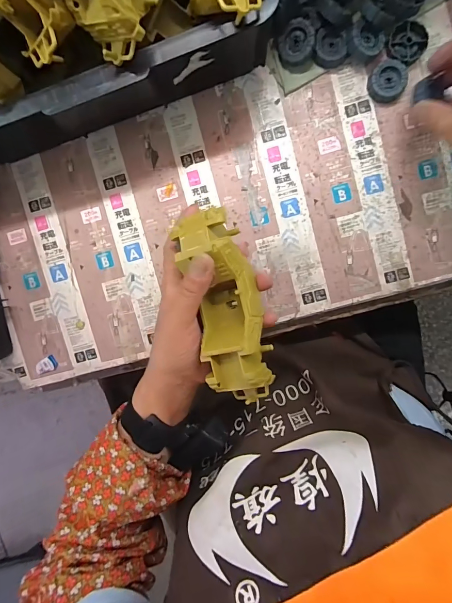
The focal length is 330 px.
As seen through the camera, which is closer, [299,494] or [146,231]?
[299,494]

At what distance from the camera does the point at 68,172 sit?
0.391 metres

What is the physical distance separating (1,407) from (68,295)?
114.4 cm

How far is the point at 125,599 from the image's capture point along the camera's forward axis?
11.16 inches

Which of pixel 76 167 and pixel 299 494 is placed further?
pixel 76 167

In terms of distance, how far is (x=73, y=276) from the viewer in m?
0.403

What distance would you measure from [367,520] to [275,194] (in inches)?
12.44

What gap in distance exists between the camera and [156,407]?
304mm

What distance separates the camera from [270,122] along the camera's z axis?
374 mm

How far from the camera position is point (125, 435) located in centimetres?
31.1

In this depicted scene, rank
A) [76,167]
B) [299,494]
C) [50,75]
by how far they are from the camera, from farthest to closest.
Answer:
[76,167]
[50,75]
[299,494]

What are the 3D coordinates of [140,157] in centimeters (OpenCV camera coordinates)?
(-10.0, -16.8, 38.6)

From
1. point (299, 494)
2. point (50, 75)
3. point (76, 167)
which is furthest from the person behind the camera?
point (76, 167)

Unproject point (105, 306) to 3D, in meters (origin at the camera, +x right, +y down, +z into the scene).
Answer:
(-0.147, 0.007, 0.402)

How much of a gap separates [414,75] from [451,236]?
0.579 ft

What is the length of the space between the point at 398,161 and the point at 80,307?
16.01 inches

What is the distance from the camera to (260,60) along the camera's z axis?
0.344m

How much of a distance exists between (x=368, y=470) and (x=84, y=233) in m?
0.376

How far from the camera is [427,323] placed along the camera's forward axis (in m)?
1.034

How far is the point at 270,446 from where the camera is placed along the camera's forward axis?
322mm

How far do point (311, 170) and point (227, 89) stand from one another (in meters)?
0.132

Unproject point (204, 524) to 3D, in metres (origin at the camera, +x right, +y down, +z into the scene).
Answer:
(-0.017, 0.175, 0.261)

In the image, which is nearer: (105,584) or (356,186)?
(105,584)
